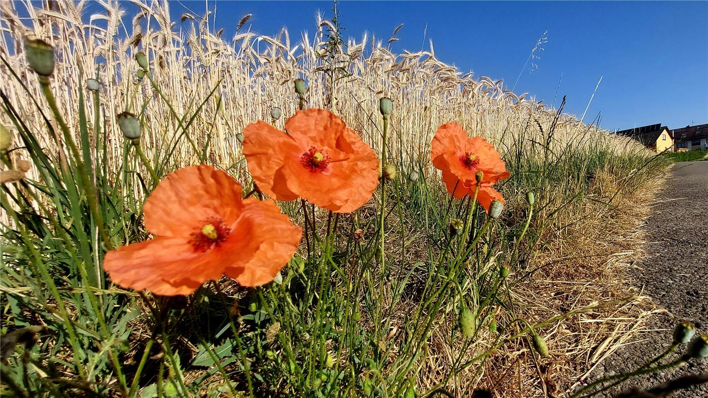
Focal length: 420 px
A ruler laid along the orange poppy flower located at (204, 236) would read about 7.4 centimeters.
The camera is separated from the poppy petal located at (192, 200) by 17.1 centimeters.
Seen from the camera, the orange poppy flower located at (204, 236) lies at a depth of 17.1 centimeters.
